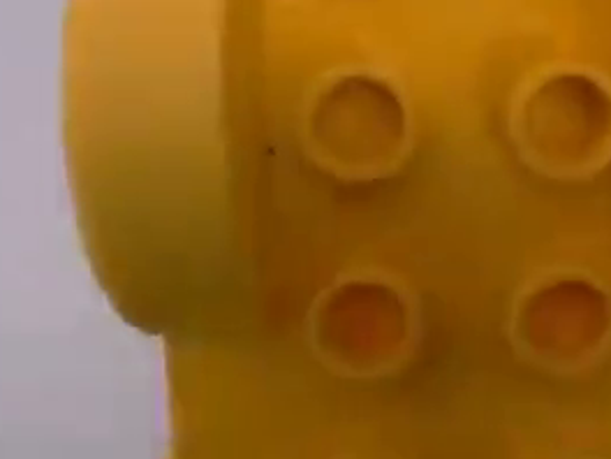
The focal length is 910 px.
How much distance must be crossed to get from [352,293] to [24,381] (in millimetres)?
174

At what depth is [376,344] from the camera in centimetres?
7.4

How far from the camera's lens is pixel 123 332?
22.1 cm

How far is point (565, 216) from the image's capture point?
0.229 ft

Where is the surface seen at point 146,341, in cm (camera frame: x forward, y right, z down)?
(21.9, -3.6, 2.6)

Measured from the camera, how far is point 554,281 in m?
0.070

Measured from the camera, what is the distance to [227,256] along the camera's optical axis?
0.223 feet

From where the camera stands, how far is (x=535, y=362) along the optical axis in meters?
0.071

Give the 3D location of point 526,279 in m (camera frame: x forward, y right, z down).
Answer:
(0.070, 0.018, 0.004)

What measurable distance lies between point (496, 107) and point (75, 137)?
0.031 meters

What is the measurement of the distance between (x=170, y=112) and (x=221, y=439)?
0.030 meters

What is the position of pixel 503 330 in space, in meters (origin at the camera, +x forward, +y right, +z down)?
(0.072, 0.016, 0.008)

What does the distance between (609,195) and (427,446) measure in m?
0.026

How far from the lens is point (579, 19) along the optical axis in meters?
0.067

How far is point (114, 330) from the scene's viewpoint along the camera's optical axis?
222 mm

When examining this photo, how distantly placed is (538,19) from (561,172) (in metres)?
0.012

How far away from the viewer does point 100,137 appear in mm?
65

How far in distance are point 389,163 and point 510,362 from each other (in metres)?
0.019
